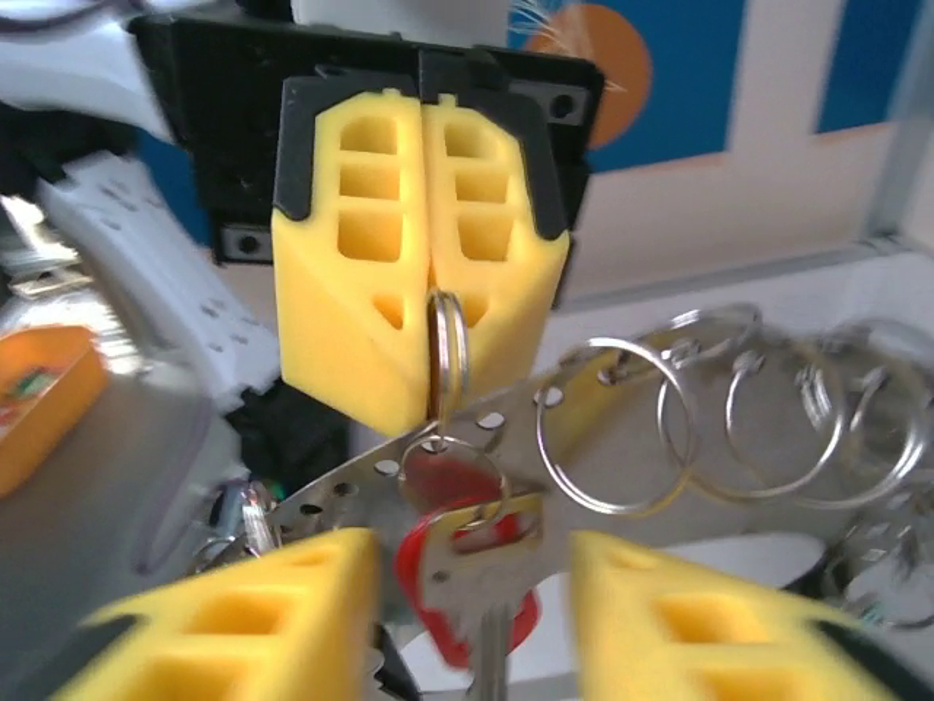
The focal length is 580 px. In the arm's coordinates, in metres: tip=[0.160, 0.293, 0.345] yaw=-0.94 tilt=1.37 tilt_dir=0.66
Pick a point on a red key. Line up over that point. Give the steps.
Red key: at (448, 478)
Where the gripper would land: (472, 555)
Offset right in the picture ~ -0.002 m
Offset up in the picture ~ 0.003 m
Picture right, in the arm's axes = (cos(yaw), sin(yaw)) = (cos(-0.94), sin(-0.94)) = (0.590, -0.808)
Picture up, in the arm's axes = (-sin(yaw), cos(yaw)) = (0.808, 0.590)
Move = offset right * picture right + offset up * picture up = -0.002 * (0.590, -0.808) + 0.003 * (0.808, 0.590) = (0.001, 0.003) m
Target = tip + move = (0.160, 0.293) + (0.001, 0.003) = (0.161, 0.296) m
Distance to move = sqrt(0.001**2 + 0.003**2) = 0.003 m
Lined up already (within 0.02 m)? 0.003 < 0.02, so yes
